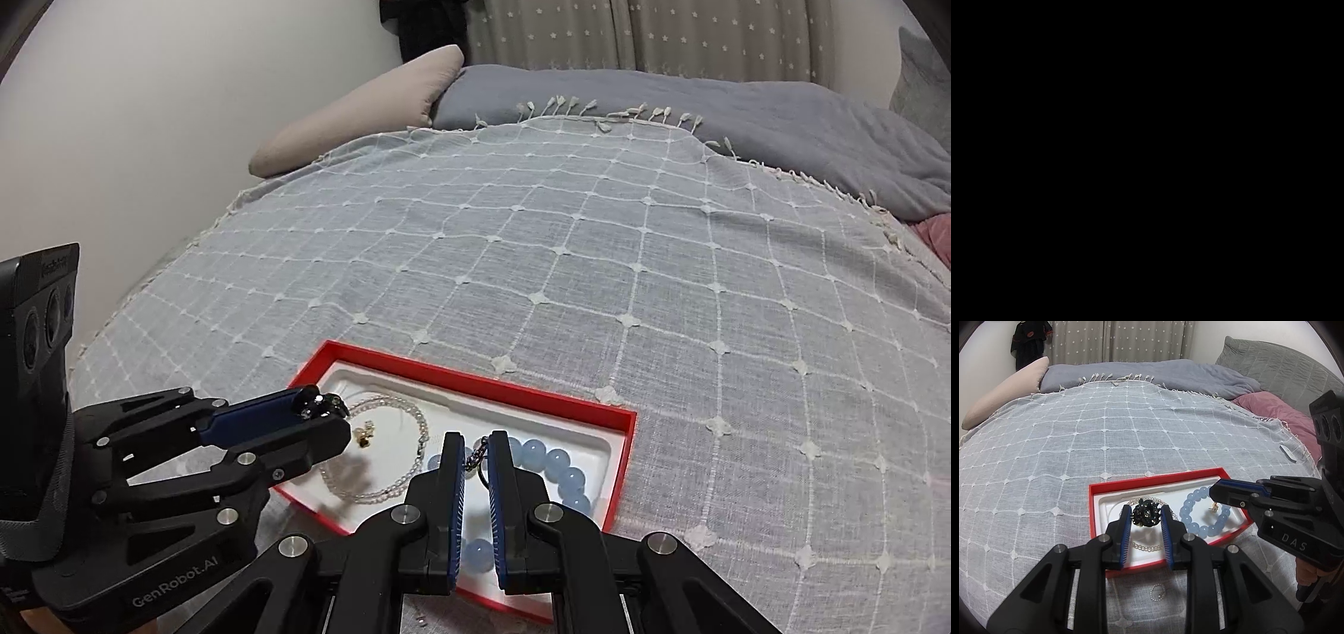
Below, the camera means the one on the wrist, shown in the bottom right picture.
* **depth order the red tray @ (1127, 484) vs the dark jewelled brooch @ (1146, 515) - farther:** red tray
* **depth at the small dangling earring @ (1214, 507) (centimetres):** 16.3
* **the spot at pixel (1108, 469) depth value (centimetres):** 24.0
